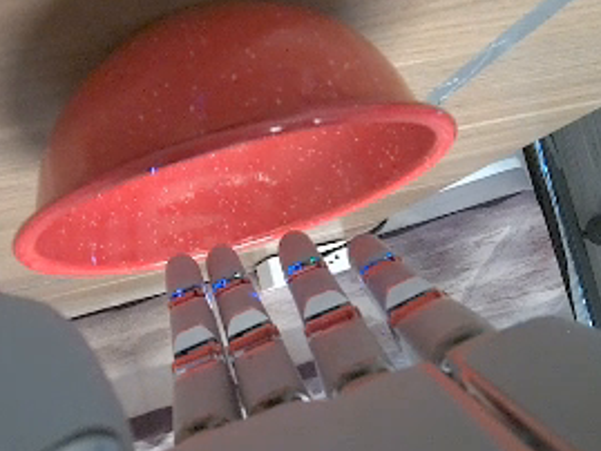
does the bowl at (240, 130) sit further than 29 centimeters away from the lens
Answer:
no
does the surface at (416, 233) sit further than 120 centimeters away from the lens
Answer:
no
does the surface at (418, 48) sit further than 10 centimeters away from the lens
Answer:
yes
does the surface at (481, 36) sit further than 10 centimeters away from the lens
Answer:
yes
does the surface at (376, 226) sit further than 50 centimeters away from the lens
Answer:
yes
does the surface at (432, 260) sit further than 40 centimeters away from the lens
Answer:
yes
